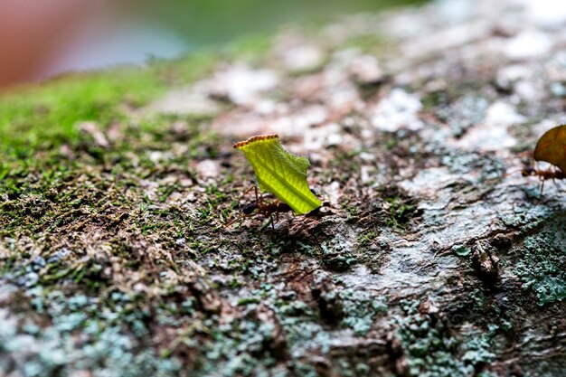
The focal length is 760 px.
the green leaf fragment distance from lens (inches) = 4
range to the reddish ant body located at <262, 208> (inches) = 4
